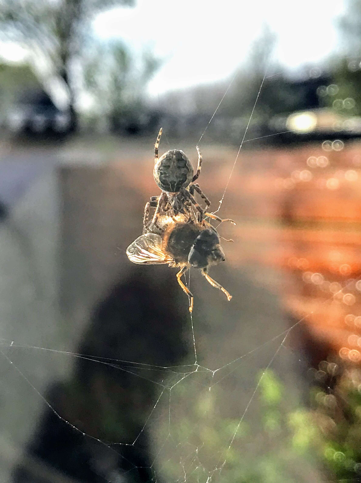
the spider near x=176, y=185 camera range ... 5.6 centimeters
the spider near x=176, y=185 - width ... 0.9 centimeters
